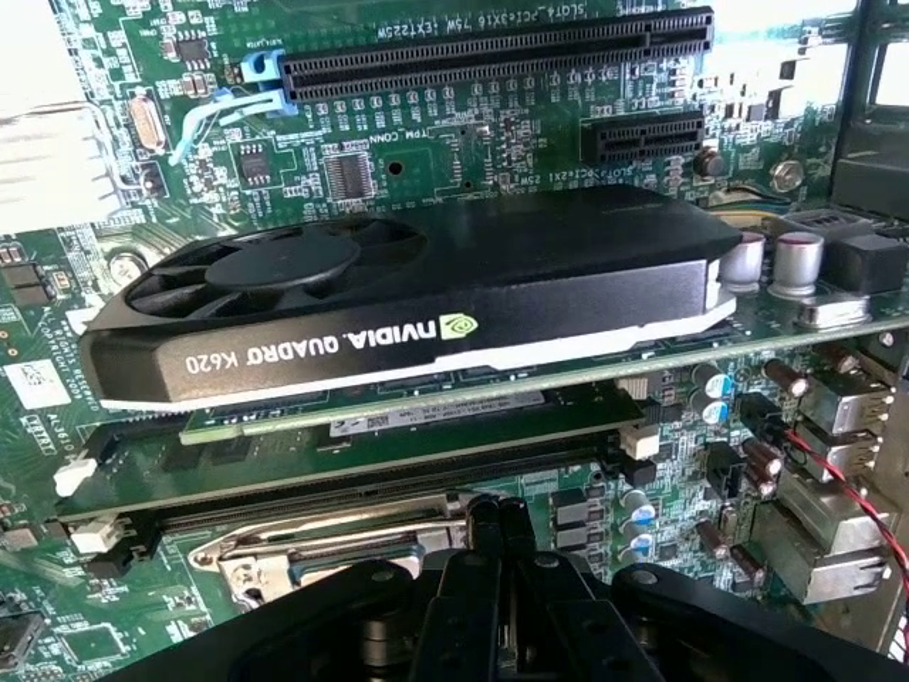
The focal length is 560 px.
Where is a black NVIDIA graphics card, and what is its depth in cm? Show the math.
Location: (506, 283)
Opposite edges: (82, 336), (722, 255)
Size in the image = √((722 - 82)² + (336 - 255)²) = 645 px
Actual size ≈ 8.2 cm
Depth = focal length · actual size / size in the image = 560 · 8.2 / 645 = 7.1 cm
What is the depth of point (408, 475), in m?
0.17
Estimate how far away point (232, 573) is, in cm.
16.9
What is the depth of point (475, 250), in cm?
8.2
